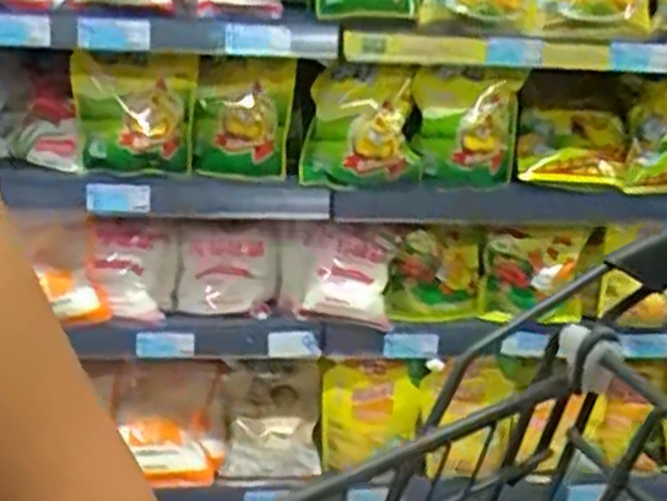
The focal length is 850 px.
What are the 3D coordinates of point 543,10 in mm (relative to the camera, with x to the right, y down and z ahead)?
(257, -293, 1045)

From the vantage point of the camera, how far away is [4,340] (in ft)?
0.75

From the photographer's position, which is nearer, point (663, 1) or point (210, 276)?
point (663, 1)

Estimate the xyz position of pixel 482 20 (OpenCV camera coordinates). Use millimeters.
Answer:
(186, -288, 1069)

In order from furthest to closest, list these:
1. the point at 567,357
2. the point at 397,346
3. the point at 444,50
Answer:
the point at 397,346 > the point at 444,50 > the point at 567,357

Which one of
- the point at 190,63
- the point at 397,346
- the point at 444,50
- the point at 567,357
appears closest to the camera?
the point at 567,357

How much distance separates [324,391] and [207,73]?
19.62 inches

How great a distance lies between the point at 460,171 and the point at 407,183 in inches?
3.25

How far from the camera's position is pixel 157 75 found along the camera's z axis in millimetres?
1113

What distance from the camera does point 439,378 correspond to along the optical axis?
1254 millimetres

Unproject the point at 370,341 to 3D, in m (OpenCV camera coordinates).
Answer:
(0.054, 0.132, 1.237)

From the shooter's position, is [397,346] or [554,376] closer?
[554,376]

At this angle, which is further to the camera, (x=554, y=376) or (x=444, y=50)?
(x=444, y=50)

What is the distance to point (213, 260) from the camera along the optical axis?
1.25 metres

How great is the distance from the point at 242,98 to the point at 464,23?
30.2cm

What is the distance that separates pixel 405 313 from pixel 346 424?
0.20 meters

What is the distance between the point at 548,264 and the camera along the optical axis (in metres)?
1.22

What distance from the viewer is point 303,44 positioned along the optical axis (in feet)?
3.50

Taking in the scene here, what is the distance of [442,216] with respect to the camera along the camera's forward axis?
1.14 meters

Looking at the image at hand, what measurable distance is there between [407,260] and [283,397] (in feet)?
0.97

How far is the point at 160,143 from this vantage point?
3.687 feet

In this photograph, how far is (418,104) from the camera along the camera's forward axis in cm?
113.8

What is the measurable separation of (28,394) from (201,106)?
933 millimetres
